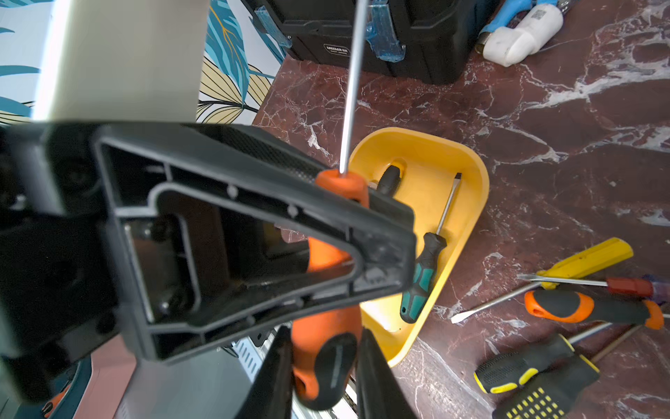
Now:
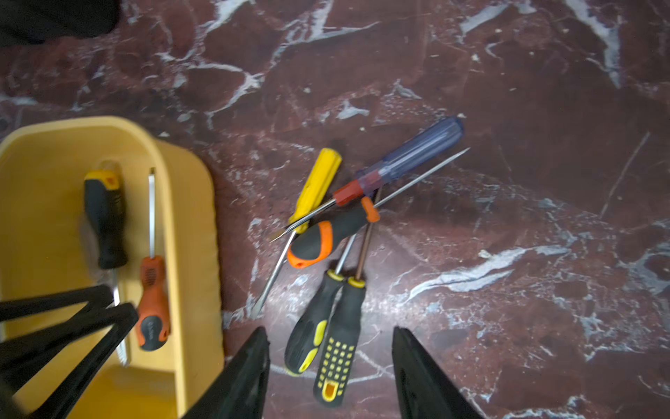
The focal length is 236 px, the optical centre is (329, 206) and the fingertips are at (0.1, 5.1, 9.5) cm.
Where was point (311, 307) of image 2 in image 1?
[527, 350]
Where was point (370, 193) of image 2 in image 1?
[658, 301]
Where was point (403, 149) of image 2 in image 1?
out of view
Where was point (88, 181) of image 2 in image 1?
[391, 166]
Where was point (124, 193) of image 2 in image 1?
[401, 182]
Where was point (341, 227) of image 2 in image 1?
[606, 311]
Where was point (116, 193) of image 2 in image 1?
[399, 181]
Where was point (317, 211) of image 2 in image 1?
[577, 281]
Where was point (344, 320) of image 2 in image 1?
[562, 384]
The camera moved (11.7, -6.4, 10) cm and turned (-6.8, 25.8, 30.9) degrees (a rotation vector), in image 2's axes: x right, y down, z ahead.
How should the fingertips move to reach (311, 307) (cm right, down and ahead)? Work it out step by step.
In image 1: (527, 350)
Lens distortion: small
Without the rotation = (527, 350) rotated by (6.8, -25.8, -30.9) degrees = (413, 222)
Parallax in x = 413 - 311 = 102 px
Pixels from centre = 413 - 329 = 84 px
Depth = (focal length × move right - pixels from centre × move ahead) / parallax = (236 × 11.7 - 84 × 10) / 102 = (2761.2 - 840) / 102 = 1921.2 / 102 = 18.8 cm
Right of the camera ≈ -1.4 cm
Down from the camera ≈ 7.5 cm
From the fingertips = (right, down, depth) - fingertips = (-1.4, 7.5, 18.8) - (0.1, 5.1, 9.5) = (-1.5, 2.4, 9.3) cm
Is that point where the fingertips would close? no
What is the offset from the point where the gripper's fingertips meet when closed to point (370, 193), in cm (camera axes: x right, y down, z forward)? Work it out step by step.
In image 1: (658, 301)
Lens distortion: small
Without the rotation = (658, 301) rotated by (6.8, -25.8, -30.9) degrees = (455, 148)
Parallax in x = 455 - 370 = 85 px
Pixels from centre = 455 - 329 = 126 px
Depth = (focal length × move right - pixels from centre × move ahead) / parallax = (236 × 11.7 - 126 × 10) / 85 = (2761.2 - 1260) / 85 = 1501.2 / 85 = 17.7 cm
Right of the camera = (x - centre x) × depth / focal length = (370 - 329) × 17.7 / 236 = 3.1 cm
Down from the camera = (y - centre y) × depth / focal length = (193 - 206) × 17.7 / 236 = -1.0 cm
From the fingertips = (right, down, depth) - fingertips = (3.1, -1.0, 17.7) - (0.1, 5.1, 9.5) = (3.0, -6.1, 8.2) cm
Is that point where the fingertips would close? no
